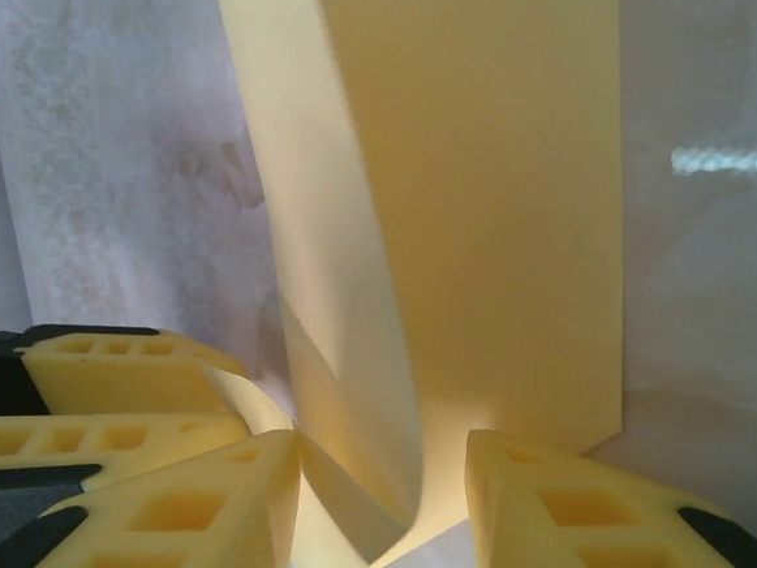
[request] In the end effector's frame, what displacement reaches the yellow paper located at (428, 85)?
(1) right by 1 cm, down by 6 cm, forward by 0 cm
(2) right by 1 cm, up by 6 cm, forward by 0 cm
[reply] 2
